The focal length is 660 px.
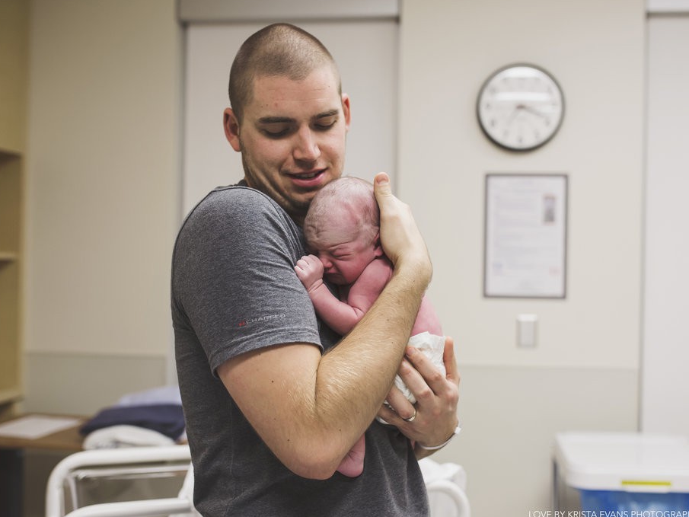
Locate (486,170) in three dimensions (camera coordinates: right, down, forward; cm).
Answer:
(59, -36, 276)

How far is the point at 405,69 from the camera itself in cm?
277

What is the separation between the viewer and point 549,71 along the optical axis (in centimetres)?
273

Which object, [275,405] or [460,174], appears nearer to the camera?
[275,405]

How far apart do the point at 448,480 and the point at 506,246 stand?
1.41 metres

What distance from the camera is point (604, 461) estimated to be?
219 centimetres

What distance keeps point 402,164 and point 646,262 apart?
43.2 inches

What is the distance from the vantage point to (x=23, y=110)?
297 cm

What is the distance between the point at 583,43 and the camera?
271cm

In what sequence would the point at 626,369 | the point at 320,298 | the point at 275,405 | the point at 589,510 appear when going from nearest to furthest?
the point at 275,405 → the point at 320,298 → the point at 589,510 → the point at 626,369

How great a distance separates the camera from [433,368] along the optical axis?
0.93 metres

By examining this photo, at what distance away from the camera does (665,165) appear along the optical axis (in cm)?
276

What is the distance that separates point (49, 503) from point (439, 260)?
1.79 metres

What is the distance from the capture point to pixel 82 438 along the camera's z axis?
2.48 m

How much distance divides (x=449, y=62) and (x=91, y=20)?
1.59 meters

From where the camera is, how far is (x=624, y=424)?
2.70 m

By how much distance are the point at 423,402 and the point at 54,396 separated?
100 inches

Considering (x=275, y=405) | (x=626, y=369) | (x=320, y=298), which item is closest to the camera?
(x=275, y=405)

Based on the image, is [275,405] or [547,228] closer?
[275,405]

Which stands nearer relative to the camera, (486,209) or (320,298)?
(320,298)

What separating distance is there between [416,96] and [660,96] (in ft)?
3.34

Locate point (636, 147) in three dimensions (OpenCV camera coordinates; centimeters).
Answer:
(119, -45, 270)

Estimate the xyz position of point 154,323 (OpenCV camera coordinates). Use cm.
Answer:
(-83, 28, 291)
